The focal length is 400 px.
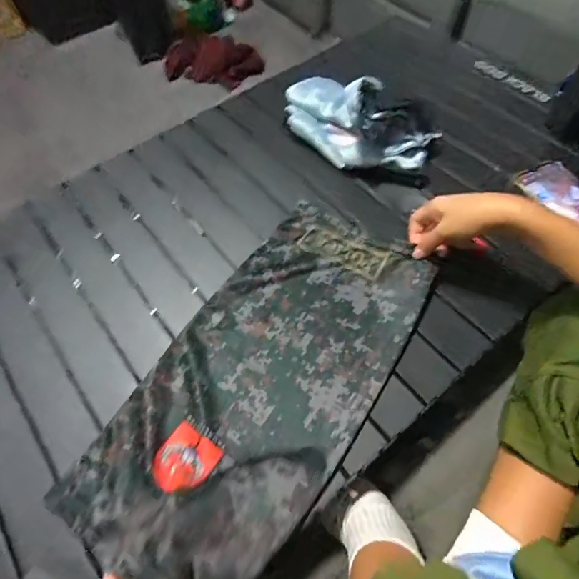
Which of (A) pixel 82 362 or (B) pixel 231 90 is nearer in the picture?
(A) pixel 82 362

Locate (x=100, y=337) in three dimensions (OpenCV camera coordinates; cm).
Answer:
(-23.7, 6.0, 49.7)

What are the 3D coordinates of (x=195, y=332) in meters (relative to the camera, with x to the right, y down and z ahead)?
(-0.115, 0.053, 0.484)

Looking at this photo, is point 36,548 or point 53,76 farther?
point 53,76

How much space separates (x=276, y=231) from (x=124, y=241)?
0.220 m

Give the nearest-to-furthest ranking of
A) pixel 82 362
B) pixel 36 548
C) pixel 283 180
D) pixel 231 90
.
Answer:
pixel 36 548
pixel 82 362
pixel 283 180
pixel 231 90

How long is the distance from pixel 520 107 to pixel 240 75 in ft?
3.698

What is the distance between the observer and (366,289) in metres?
0.512

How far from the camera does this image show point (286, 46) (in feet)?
5.645

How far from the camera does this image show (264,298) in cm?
50.3

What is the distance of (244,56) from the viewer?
146.9cm

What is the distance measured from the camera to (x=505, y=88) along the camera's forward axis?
0.701m

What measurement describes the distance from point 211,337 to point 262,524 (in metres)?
0.208

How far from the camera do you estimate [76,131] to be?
177.0cm

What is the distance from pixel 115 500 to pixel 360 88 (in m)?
0.560

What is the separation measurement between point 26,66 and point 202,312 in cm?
173.8

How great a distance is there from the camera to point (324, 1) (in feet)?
4.833

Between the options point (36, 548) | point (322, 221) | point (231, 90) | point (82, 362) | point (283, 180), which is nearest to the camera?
point (36, 548)

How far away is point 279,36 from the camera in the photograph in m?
1.706

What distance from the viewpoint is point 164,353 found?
0.473 m

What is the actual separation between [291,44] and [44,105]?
1083 millimetres

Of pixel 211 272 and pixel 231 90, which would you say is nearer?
pixel 211 272

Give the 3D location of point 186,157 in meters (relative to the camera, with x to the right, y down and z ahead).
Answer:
(-0.167, -0.214, 0.643)
